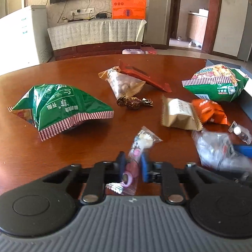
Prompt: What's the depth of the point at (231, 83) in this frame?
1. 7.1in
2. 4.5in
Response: 1

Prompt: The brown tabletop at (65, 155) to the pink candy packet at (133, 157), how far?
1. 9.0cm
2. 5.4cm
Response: 1

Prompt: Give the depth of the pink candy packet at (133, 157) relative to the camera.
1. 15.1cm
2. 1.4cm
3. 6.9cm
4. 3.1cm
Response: 1

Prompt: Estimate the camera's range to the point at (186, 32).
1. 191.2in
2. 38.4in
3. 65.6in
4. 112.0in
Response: 4

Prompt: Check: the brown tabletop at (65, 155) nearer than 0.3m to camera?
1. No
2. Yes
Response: 2

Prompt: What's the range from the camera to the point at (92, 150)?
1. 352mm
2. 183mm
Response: 2

